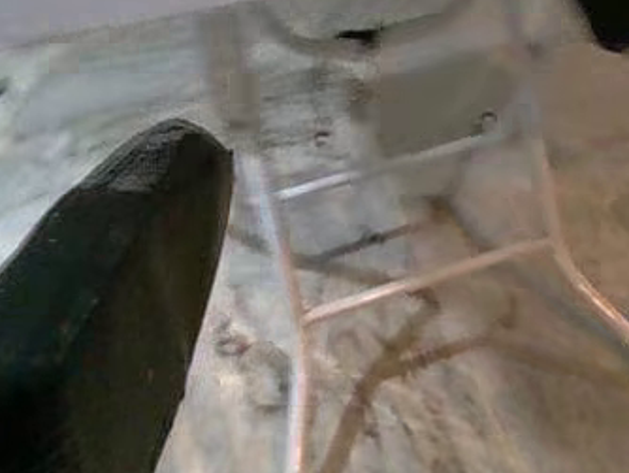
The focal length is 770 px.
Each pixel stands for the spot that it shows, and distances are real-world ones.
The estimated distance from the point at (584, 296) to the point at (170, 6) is 0.75 meters.
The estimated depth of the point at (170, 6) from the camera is 0.30 meters.
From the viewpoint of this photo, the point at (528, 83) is 0.85 meters away.
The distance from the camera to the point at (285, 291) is 0.87 meters.
